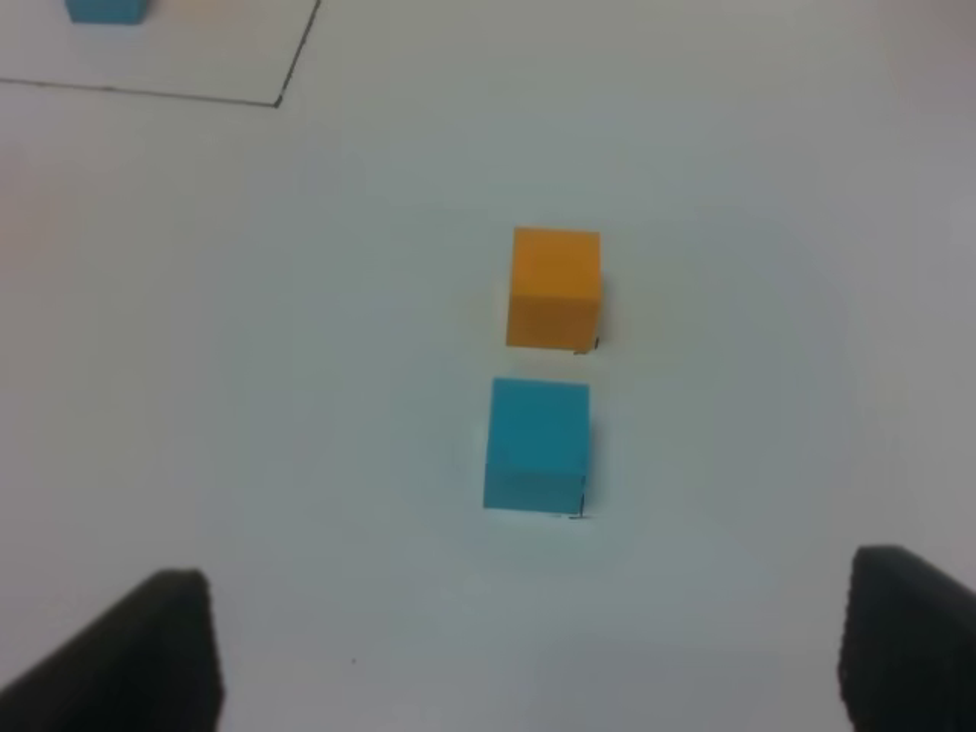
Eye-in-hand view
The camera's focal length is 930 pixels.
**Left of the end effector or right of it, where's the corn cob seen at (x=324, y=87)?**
I'd need a view that shows the corn cob, and this one doesn't.

**Point to the orange cube, then give the depth in centimeters.**
(x=552, y=285), 41.1 centimeters

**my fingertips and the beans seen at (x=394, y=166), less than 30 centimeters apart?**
No beans in view, so I can't say.

**Is the blue cube seen at (x=539, y=446) beyond where the jaws end up after a 50 centimeters advance along their pointing direction?**
no

